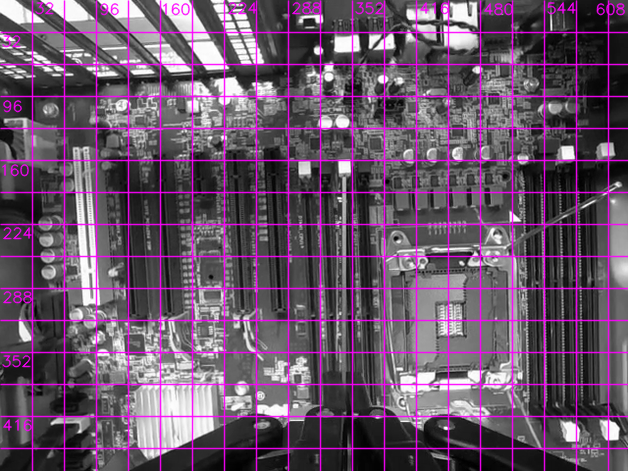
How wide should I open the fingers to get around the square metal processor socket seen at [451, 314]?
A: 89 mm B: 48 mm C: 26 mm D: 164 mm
B
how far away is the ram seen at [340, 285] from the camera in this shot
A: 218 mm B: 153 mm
A
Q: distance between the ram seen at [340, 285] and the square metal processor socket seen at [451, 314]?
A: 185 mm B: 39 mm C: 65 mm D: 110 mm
C
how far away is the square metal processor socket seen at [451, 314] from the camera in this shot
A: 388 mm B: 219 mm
B
